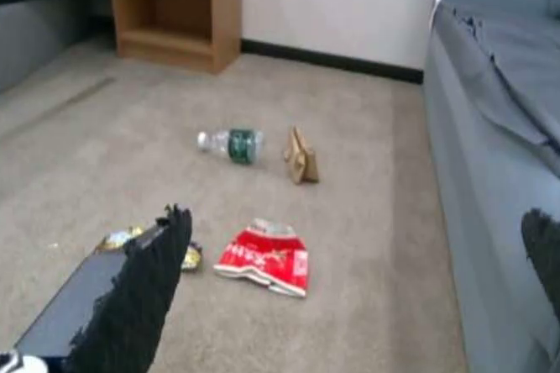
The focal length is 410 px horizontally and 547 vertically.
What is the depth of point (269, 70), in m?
1.705
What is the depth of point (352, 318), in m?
0.697
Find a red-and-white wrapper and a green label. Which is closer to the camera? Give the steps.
Red-and-white wrapper: pixel (267, 254), depth ≈ 75.2 cm
Green label: pixel (242, 138), depth ≈ 102.6 cm
Comparison: 75.2 < 102.6
Closer to the camera: red-and-white wrapper
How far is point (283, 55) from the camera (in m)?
1.834
